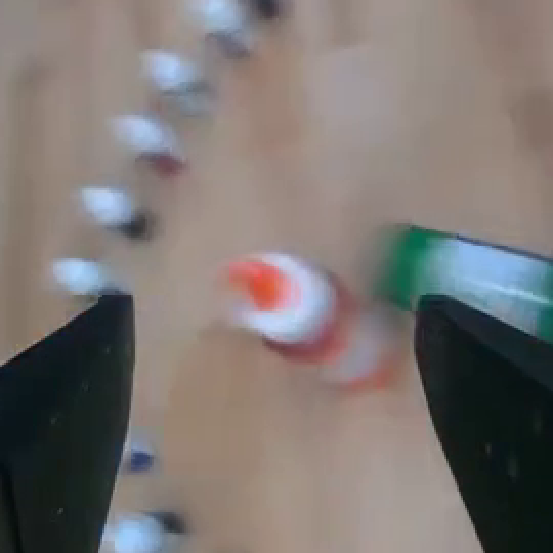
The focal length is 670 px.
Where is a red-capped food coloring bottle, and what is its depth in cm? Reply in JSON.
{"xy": [300, 310], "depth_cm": 21.0}
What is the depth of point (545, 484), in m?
0.074
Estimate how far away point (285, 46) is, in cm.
38.0
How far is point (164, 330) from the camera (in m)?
0.343
